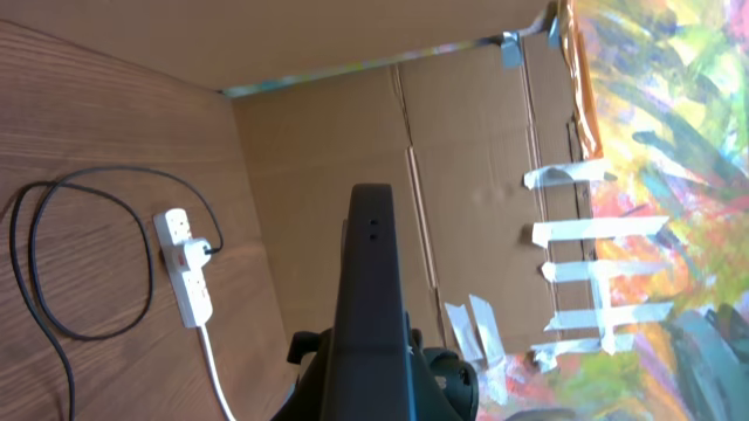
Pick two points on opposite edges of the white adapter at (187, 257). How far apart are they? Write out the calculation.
True size ~ 20.9 cm
Edge pixels: (174, 208), (206, 321)
Apparent size = sqrt((206 - 174)**2 + (321 - 208)**2) = 117 px
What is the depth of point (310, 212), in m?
1.014
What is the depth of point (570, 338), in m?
1.008
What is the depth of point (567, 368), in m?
1.024
